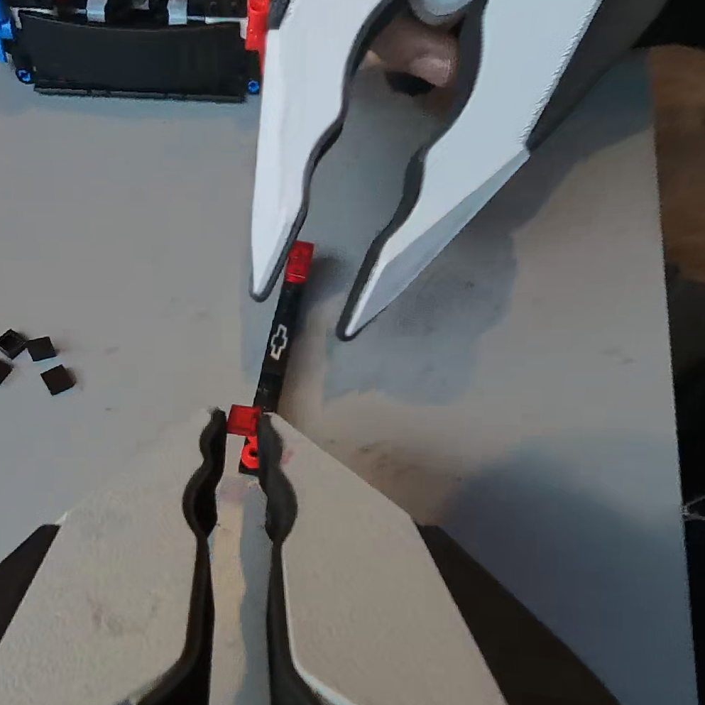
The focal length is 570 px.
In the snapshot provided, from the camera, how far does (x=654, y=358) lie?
0.748 feet

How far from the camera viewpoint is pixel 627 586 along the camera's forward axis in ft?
0.575

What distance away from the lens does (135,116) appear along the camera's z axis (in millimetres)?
252

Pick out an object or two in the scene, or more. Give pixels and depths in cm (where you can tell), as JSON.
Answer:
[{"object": "small red tile", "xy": [242, 421]}, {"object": "grey table", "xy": [78, 270], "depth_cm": 20.2}, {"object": "thin black lego strip", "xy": [279, 343], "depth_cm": 18.7}]

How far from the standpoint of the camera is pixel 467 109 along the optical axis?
0.548ft

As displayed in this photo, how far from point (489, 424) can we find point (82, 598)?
152mm

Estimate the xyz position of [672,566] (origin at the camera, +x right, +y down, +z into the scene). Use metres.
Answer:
(0.093, 0.066, 0.182)

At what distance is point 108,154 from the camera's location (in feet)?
0.777

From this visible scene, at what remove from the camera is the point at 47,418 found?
0.167 meters

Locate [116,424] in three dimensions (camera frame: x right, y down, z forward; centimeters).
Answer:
(-7.5, 2.3, 17.0)

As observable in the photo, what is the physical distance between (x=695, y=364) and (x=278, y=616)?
30.7cm

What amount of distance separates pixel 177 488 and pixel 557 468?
0.137m

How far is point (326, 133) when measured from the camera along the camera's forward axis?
16.5 centimetres

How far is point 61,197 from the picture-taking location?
220 millimetres
